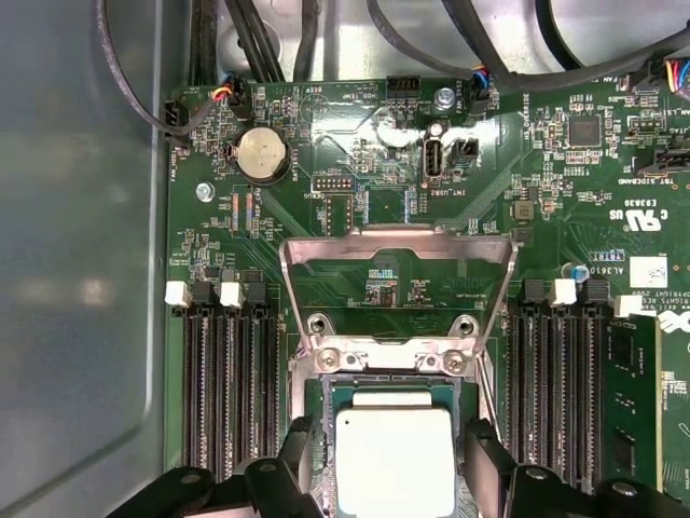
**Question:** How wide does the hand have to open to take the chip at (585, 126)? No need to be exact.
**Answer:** That'd be about 11 millimeters.

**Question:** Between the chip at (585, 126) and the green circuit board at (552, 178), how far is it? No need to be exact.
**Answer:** Best guess: 23 millimeters.

